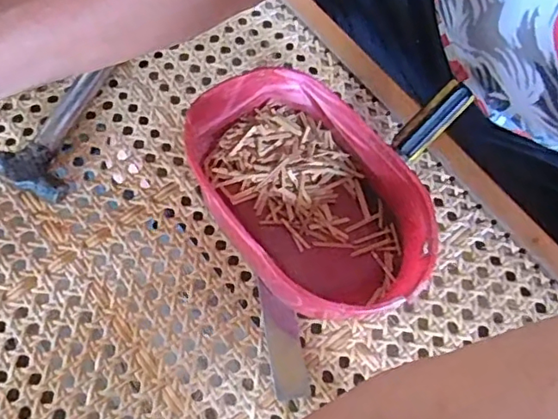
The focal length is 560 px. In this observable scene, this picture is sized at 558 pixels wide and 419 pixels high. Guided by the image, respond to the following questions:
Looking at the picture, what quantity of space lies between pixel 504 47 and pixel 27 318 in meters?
0.363

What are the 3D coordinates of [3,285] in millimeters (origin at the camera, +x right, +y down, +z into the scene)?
(-191, 53, 389)

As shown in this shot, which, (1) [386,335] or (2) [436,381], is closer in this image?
(2) [436,381]

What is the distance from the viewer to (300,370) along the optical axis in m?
0.525

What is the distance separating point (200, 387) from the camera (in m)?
0.370

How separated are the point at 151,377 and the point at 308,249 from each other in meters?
0.139

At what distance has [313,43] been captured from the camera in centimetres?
48.4

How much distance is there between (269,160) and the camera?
418 millimetres

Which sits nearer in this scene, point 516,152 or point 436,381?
point 436,381

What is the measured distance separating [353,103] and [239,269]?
0.560 ft

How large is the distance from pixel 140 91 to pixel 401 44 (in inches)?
9.79

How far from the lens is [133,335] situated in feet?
1.250

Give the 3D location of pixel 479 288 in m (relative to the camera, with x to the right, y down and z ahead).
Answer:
(0.148, 0.059, 0.412)

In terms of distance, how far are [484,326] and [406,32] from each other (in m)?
0.283

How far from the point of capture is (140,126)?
1.456 ft

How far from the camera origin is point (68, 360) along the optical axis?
14.65 inches

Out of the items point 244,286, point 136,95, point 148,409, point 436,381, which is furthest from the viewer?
point 136,95

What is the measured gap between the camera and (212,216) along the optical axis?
41.8cm

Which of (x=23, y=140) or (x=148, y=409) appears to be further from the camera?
(x=23, y=140)

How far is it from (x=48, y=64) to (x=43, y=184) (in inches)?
3.65

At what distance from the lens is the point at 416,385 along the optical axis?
8.15 inches

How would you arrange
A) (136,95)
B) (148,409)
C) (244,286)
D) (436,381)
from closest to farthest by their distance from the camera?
(436,381) → (148,409) → (244,286) → (136,95)

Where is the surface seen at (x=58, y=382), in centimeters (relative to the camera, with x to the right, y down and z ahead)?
(-14.4, 11.3, 36.6)
